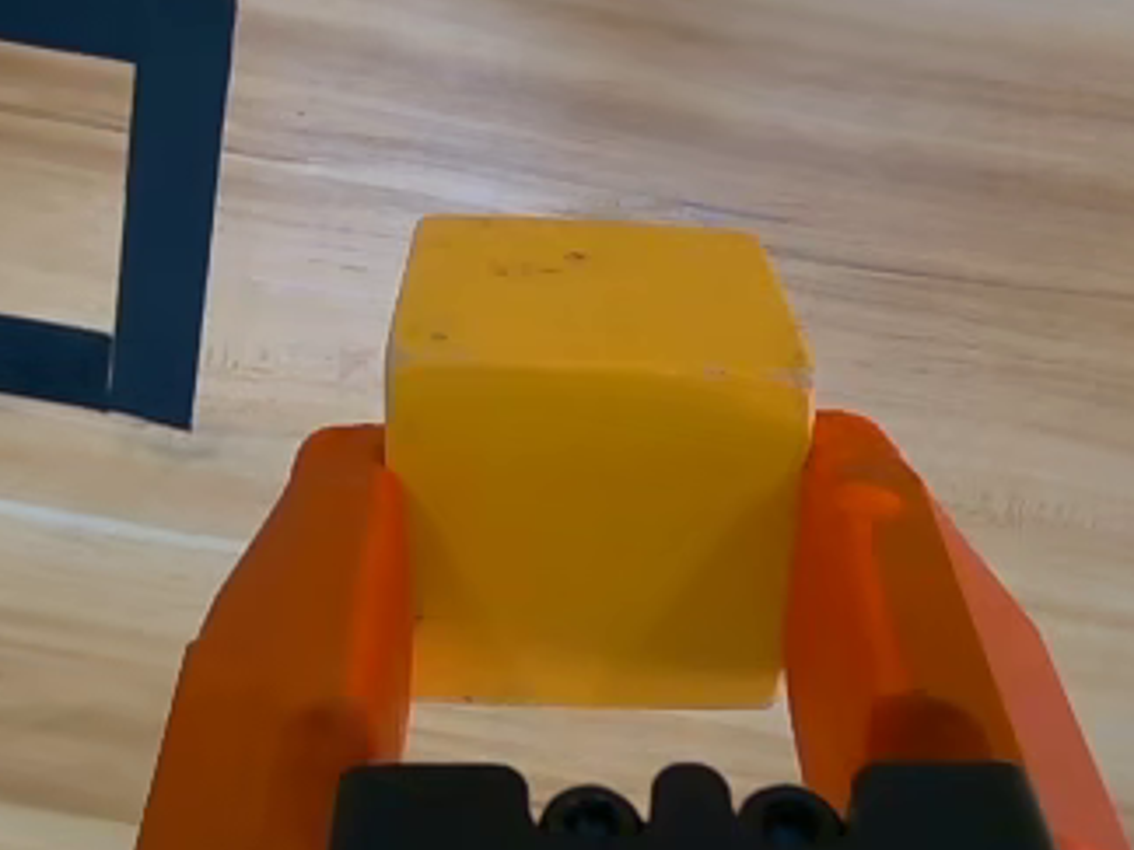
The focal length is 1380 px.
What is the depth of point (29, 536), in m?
0.335
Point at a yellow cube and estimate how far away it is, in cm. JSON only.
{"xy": [593, 376], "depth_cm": 12.8}
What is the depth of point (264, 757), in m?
0.097
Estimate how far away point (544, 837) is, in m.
0.077
